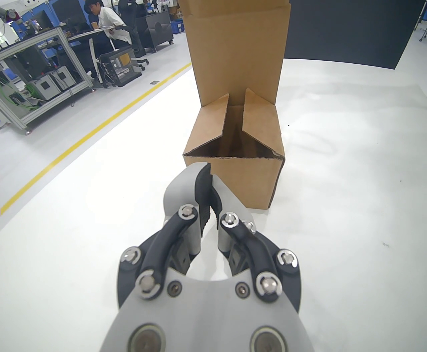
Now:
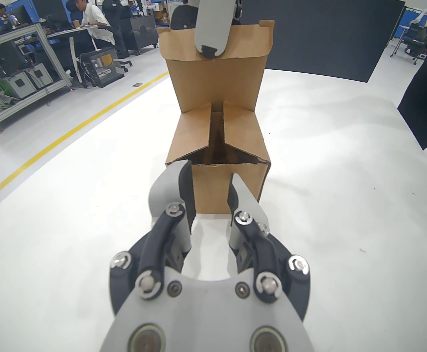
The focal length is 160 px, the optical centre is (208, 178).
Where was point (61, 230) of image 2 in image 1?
[90, 219]
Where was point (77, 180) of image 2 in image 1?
[103, 174]
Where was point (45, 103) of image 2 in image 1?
[69, 104]
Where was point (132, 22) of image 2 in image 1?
[148, 20]
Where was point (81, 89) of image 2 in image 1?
[102, 89]
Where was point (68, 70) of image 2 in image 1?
[89, 71]
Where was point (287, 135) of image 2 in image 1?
[308, 125]
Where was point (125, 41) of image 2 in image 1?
[142, 39]
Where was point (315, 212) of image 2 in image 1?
[337, 204]
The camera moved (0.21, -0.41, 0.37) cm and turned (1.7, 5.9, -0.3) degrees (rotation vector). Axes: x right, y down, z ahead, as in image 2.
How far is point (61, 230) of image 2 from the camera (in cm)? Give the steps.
In image 1: (90, 219)
Lens distortion: too large to triangulate
Estimated depth: about 18.5 cm
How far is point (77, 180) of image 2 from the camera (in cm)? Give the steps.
In image 1: (103, 174)
Lens distortion: too large to triangulate
Estimated depth: about 23.7 cm
